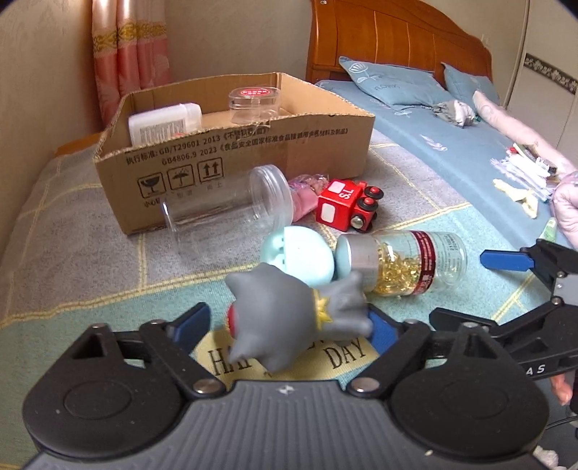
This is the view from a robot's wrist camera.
### Suppose the image were accidentally flipped top-to-bottom. On which side of centre would the wooden headboard at (410,33) then be, left or right?
right

### Tap the red toy truck on its left side, camera view. Does the red toy truck end up closer or farther, relative to the white bottle at (155,126)?
farther

